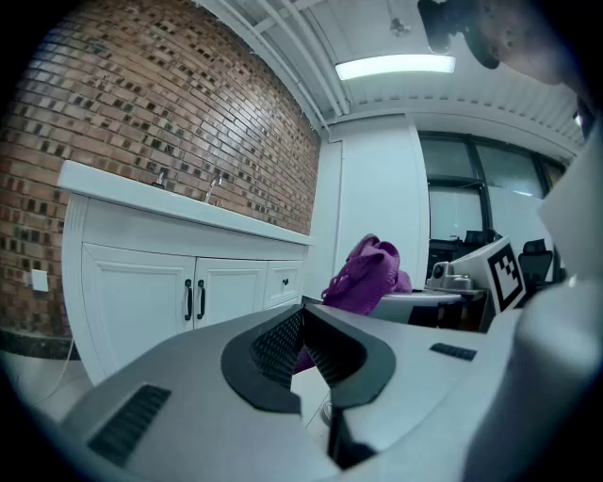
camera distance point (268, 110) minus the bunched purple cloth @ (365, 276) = 91.6cm.
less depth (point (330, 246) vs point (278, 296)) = Point (278, 296).
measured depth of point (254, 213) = 106.8cm.
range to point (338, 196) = 176.4cm.
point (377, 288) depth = 10.0cm.
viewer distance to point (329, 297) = 11.3cm.
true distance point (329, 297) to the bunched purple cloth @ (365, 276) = 3.5cm.
